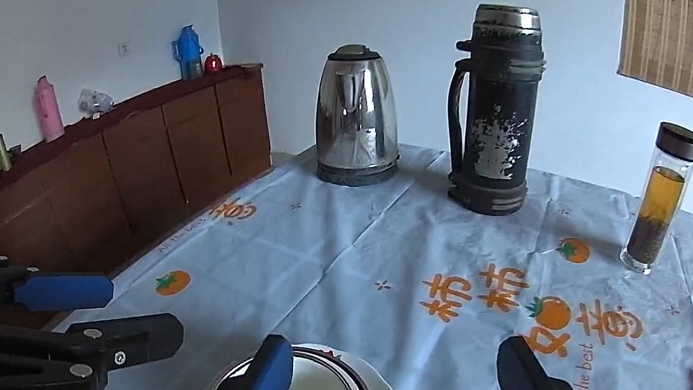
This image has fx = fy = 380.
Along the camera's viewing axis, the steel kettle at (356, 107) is 62.8 cm out.
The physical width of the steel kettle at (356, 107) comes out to 14.8 cm.
